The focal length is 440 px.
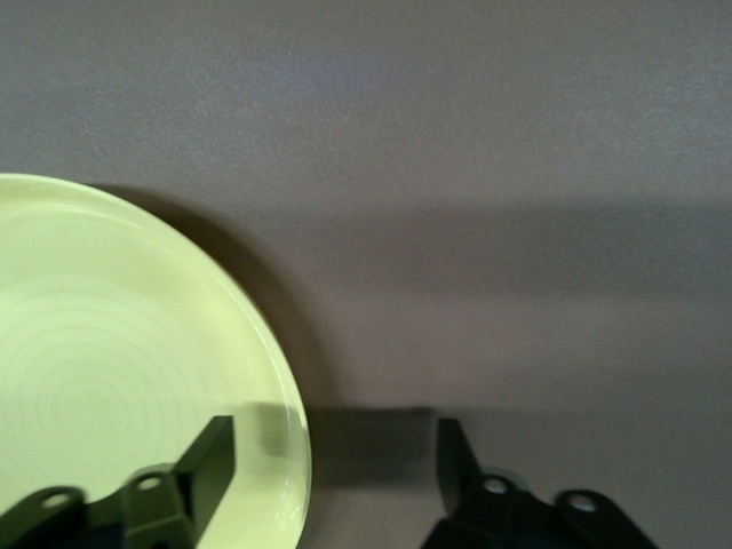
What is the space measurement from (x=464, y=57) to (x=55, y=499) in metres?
0.162

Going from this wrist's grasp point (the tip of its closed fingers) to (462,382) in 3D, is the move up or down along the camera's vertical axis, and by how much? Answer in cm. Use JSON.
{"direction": "up", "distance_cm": 2.2}

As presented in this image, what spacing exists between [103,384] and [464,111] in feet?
0.532

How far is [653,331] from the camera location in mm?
148

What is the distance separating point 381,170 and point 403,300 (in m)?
0.044

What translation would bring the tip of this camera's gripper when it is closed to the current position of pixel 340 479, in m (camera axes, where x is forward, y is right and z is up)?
(0.007, 0.000, -0.019)

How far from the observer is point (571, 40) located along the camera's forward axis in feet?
0.436

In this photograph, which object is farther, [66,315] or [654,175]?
[66,315]

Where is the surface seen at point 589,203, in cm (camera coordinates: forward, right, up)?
(14.2, 7.1, 2.4)

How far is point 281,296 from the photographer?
0.158 m

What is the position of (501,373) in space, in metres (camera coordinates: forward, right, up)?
(0.156, 0.047, -0.034)

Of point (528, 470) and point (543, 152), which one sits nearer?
point (543, 152)

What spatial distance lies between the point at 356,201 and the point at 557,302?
0.249ft

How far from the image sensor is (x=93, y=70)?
5.82 inches

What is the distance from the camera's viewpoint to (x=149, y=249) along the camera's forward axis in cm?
15.0

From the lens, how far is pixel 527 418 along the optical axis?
0.159 meters

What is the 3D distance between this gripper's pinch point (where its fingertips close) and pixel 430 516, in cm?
4.9

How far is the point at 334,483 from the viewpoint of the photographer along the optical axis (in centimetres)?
17.2

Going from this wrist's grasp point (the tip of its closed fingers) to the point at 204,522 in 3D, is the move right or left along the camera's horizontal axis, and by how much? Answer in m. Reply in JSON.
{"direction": "left", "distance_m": 0.037}

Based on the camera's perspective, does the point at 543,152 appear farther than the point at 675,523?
No

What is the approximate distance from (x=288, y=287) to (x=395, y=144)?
0.061 metres

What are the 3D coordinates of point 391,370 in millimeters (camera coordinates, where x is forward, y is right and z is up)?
(160, 8, -34)

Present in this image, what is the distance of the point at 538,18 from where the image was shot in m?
0.133

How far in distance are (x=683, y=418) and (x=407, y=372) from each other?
97 mm

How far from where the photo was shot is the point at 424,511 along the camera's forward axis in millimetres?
170
